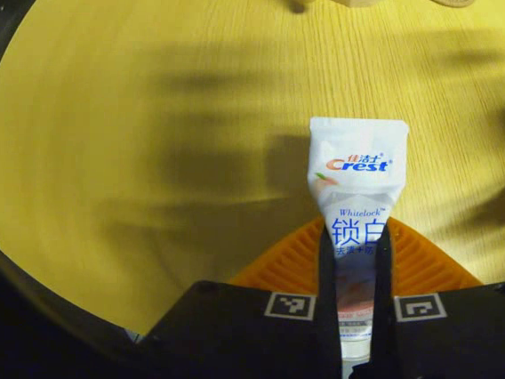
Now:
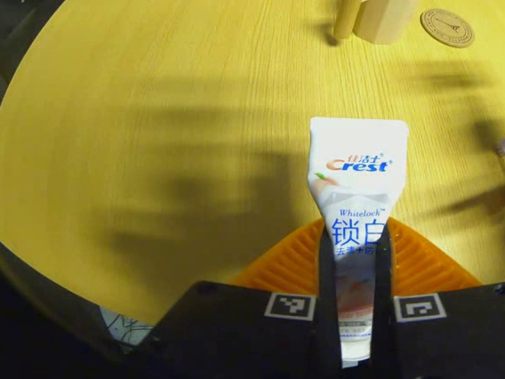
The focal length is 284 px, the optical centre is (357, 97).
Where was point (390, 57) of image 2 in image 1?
[371, 21]
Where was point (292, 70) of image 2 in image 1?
[249, 46]
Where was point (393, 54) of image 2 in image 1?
[375, 18]
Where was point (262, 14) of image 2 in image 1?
out of view
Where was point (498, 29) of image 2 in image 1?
out of view
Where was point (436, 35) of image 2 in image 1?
out of view
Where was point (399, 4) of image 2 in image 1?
out of view
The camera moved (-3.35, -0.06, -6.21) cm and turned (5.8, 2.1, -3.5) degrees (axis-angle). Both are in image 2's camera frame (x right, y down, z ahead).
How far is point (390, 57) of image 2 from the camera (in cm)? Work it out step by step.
Same point in image 1: (371, 21)
Lens distortion: too large to triangulate
Depth: about 35.0 cm
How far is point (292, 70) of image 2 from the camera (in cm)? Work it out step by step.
Same point in image 1: (249, 46)
Lens distortion: too large to triangulate
Depth: about 30.5 cm
